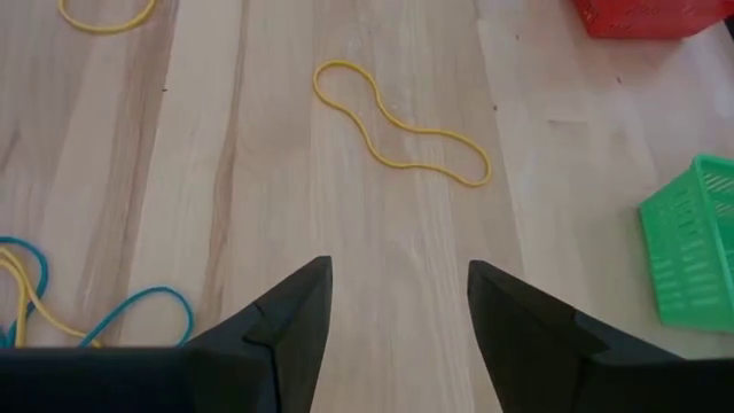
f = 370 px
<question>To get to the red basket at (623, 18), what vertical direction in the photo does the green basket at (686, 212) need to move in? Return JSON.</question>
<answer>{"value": "up"}</answer>
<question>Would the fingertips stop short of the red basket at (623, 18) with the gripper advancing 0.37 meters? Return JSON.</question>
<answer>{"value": false}</answer>
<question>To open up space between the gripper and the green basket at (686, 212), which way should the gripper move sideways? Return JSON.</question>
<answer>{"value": "left"}</answer>
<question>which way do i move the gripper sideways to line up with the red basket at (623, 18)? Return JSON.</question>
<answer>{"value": "right"}</answer>
